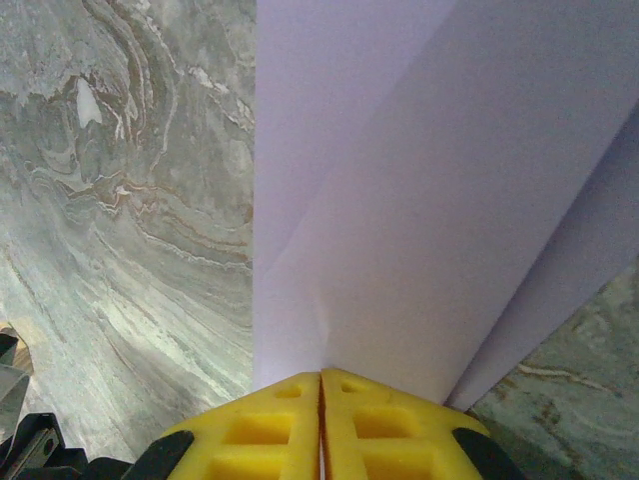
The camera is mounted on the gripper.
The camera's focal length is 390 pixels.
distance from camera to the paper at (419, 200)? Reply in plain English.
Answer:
In this image, the depth of the paper at (419, 200) is roughly 6.9 cm.
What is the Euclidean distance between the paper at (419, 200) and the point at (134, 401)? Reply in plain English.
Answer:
In the real scene, the paper at (419, 200) and the point at (134, 401) are separated by 18.0 cm, point to point.
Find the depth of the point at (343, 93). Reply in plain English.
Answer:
Relative to the camera, the point at (343, 93) sits at a depth of 7.4 cm.
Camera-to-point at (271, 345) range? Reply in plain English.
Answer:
Seen from the camera, the point at (271, 345) lies at a depth of 10.6 cm.
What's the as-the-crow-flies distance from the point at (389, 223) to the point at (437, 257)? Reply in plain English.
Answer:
The estimated distance from the point at (437, 257) to the point at (389, 223) is 1.1 cm.
